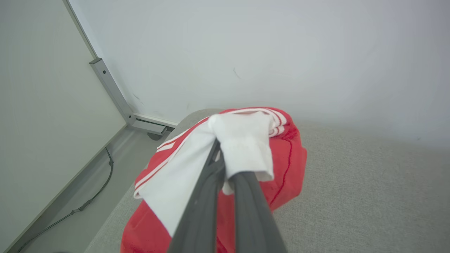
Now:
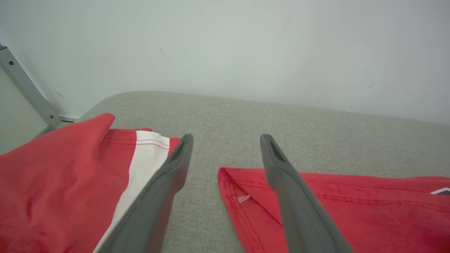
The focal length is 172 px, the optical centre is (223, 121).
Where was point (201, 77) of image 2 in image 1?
[268, 94]
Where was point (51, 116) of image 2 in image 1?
[129, 116]
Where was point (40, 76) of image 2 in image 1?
[122, 81]
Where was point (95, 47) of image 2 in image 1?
[173, 62]
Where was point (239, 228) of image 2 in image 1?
out of view
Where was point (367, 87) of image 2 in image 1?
out of view
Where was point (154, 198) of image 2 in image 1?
on the gripper
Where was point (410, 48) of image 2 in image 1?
out of view
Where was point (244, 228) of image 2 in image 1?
out of view
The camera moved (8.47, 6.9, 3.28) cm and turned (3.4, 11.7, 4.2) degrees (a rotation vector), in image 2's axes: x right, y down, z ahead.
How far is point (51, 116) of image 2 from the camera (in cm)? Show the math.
Same point in image 1: (129, 116)
Lens distortion: too large to triangulate
Depth by eye ≈ 63.5 cm
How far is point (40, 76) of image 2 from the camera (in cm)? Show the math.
Same point in image 1: (122, 81)
Lens distortion: too large to triangulate
Depth by eye ≈ 56.0 cm
